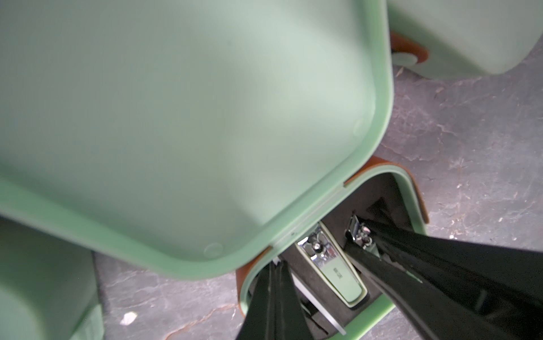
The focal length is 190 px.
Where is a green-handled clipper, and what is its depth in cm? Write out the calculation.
Position in the image: (319, 248)
Edges: (321, 276), (345, 256)
Apparent size = √((345 - 321)² + (276 - 256)²) = 31 px
True size ≈ 1.8 cm
Distance = focal length × true size / apparent size = 190 × 1.8 / 31 = 11.0 cm
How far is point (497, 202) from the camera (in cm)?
16.7
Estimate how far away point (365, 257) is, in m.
0.10
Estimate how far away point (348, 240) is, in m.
0.11
